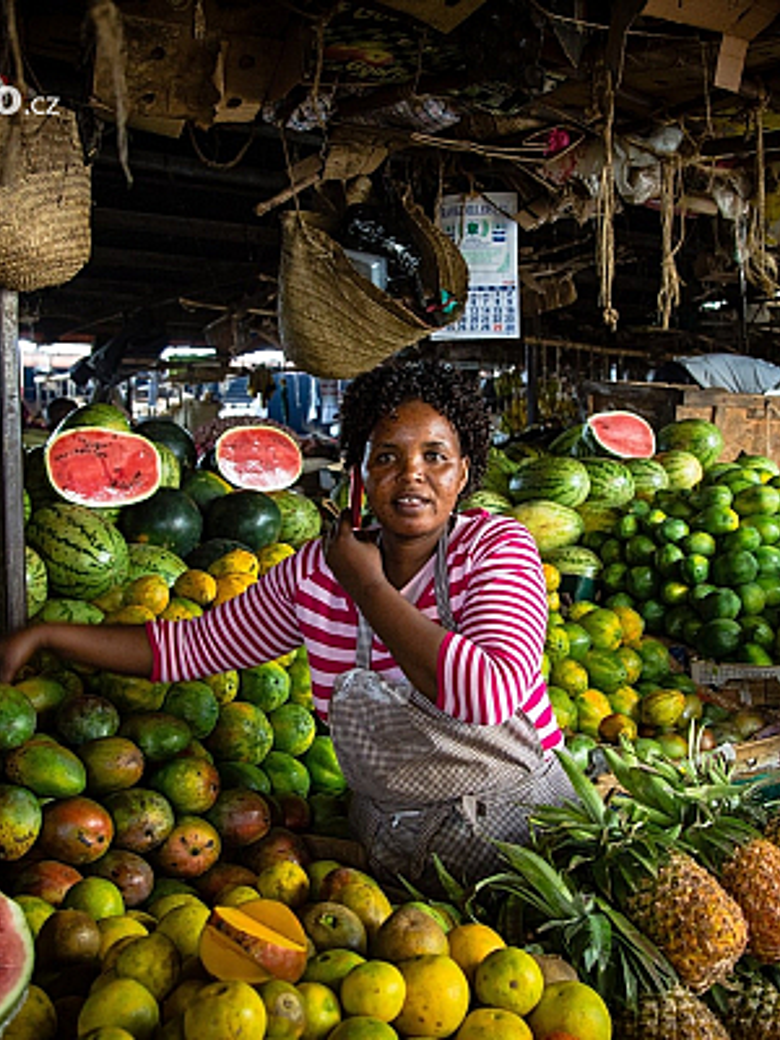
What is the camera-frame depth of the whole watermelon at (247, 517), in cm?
427.7
